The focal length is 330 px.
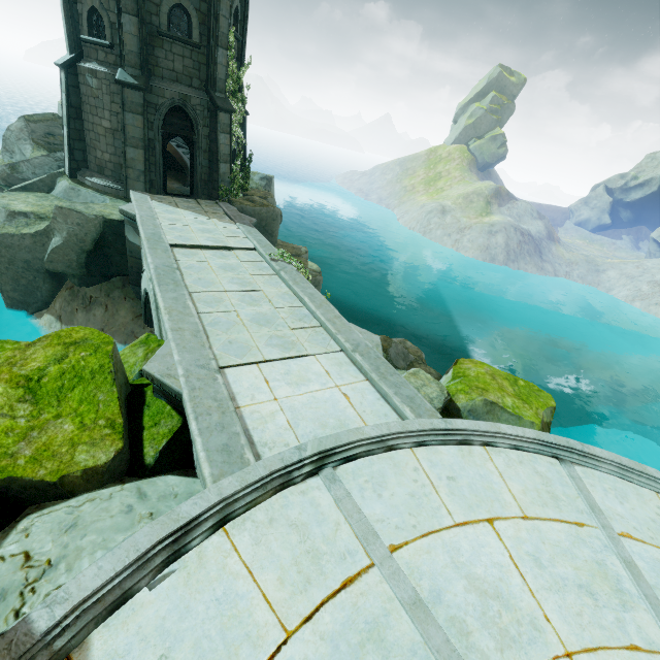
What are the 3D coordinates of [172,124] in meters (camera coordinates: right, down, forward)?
(-6.64, -8.68, 13.93)

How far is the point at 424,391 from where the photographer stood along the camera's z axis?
34.1 feet

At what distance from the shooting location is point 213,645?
9.75ft

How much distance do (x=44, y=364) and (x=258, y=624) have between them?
196 inches

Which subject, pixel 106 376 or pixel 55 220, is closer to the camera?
pixel 106 376

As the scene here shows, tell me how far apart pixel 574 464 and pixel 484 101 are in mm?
74089

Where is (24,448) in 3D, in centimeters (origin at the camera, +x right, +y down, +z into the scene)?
(-414, 160, 446)

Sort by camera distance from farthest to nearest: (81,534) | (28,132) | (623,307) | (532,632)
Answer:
(623,307), (28,132), (81,534), (532,632)

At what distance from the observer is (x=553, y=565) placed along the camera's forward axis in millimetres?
4332

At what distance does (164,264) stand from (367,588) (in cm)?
841

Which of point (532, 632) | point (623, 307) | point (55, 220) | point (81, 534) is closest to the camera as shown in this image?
point (532, 632)

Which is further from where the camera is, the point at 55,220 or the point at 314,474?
the point at 55,220

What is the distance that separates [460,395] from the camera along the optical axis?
36.3 feet

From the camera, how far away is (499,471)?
5.50 m

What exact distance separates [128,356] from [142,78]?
1144cm

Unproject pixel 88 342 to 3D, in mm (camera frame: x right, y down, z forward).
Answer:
(-4308, 230, 5879)

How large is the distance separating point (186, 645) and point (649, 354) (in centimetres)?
4531

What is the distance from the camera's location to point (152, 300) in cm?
886

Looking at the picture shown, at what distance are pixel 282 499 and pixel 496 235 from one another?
150 feet

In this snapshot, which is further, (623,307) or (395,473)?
(623,307)

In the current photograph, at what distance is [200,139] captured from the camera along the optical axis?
1455 centimetres

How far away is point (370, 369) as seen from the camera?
6867mm

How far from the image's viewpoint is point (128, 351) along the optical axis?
309 inches
